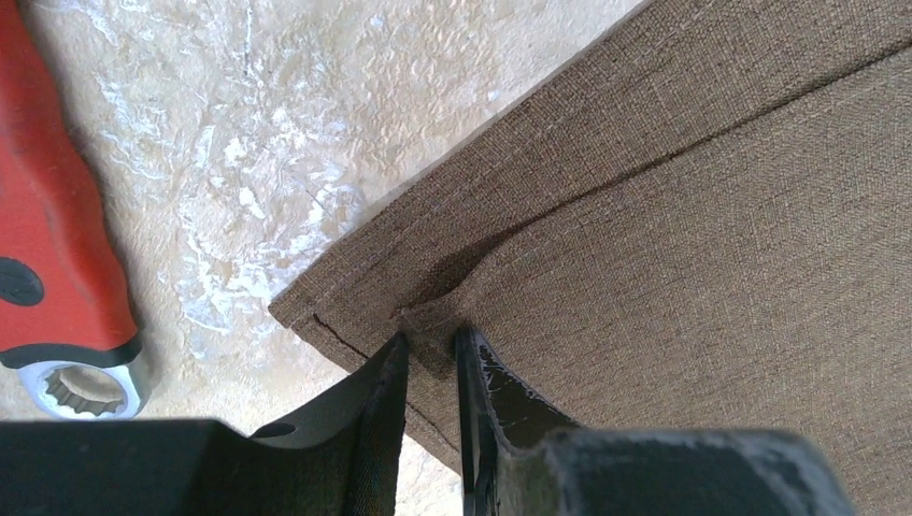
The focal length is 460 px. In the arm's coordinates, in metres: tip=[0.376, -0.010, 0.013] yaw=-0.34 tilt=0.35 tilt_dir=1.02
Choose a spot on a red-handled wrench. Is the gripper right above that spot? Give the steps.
Red-handled wrench: pixel (68, 327)
Spot straight below the gripper: (438, 334)
Error right in the image ≈ -0.097 m
Error up in the image ≈ 0.020 m
Image right, in the arm's axes = (cos(yaw), sin(yaw)) = (cos(-0.34), sin(-0.34)) = (0.943, -0.333)
Image up, in the arm's axes = (-sin(yaw), cos(yaw)) = (0.333, 0.943)
Move = error right × image right + error up × image up = -0.097 × (0.943, -0.333) + 0.020 × (0.333, 0.943) = (-0.085, 0.051) m
Target = tip + move = (0.376, -0.010) + (-0.085, 0.051) = (0.291, 0.041) m
Distance to move = √((-0.085)² + 0.051²) = 0.099 m
Lined up (within 0.02 m)? 0.099 ≥ 0.02, so no
